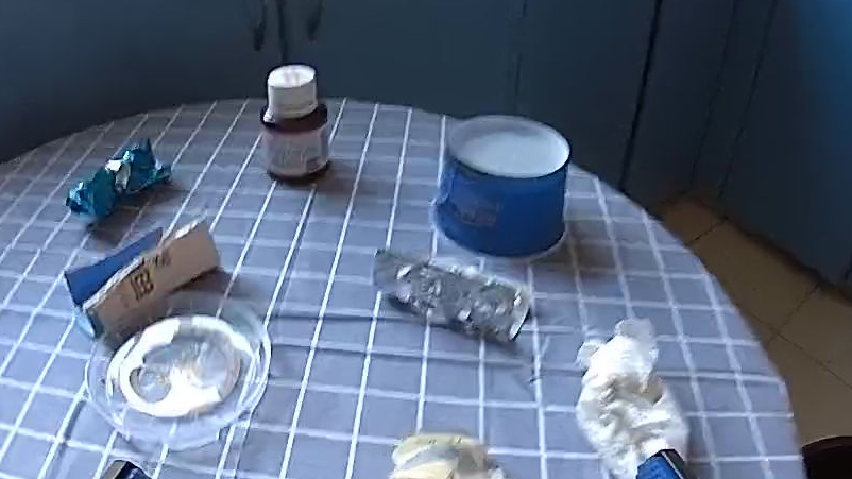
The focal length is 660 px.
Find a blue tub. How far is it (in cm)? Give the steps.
Pixel: (501, 188)
Opposite edges: (440, 183), (566, 191)
Apparent size = sqrt((566 - 440)^2 + (191 - 183)^2) = 126 px
Real size: about 7.2 cm
Depth = focal length * real size / apparent size = 660 * 7.2 / 126 = 37.7 cm
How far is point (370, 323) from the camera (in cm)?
33.0
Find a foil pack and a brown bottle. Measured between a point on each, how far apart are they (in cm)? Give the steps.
Foil pack: at (454, 294), depth: about 31.2 cm
Brown bottle: at (294, 130), depth: about 40.0 cm
Offset in the image plane: about 13.6 cm
Depth offset = 40.0 - 31.2 = 8.8 cm
Straight-line distance = sqrt(offset in the image plane^2 + depth offset^2) = sqrt(13.6^2 + 8.8^2) = 16.2 cm
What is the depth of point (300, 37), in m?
0.662
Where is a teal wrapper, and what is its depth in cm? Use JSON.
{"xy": [119, 183], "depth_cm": 39.1}
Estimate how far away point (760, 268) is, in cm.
134.6
